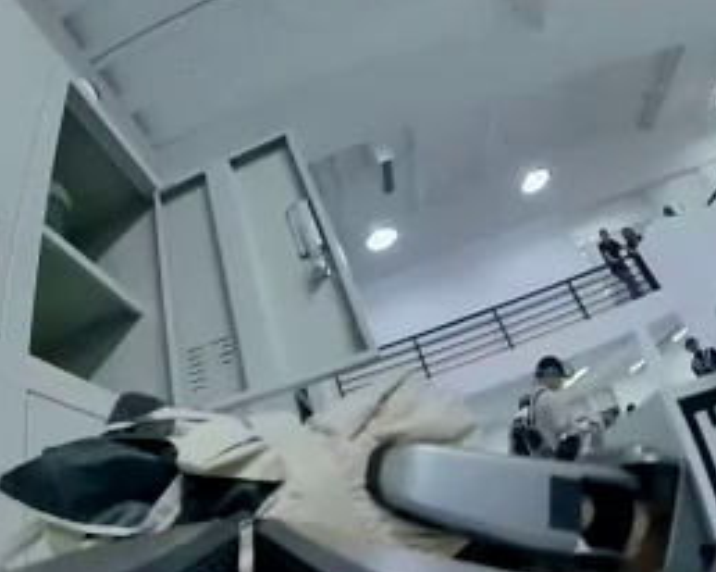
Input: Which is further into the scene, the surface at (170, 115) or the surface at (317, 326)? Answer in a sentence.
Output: Depth comparison of the surface at (170, 115) and the surface at (317, 326): the farther is the surface at (170, 115).
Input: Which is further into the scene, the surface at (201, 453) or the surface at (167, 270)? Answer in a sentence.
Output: Depth comparison of the surface at (201, 453) and the surface at (167, 270): the farther is the surface at (167, 270).
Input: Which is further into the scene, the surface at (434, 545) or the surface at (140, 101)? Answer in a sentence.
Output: Depth comparison of the surface at (434, 545) and the surface at (140, 101): the farther is the surface at (140, 101).
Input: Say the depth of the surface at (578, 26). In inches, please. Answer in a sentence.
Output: From the viewpoint of this photo, the surface at (578, 26) is 72.5 inches away.
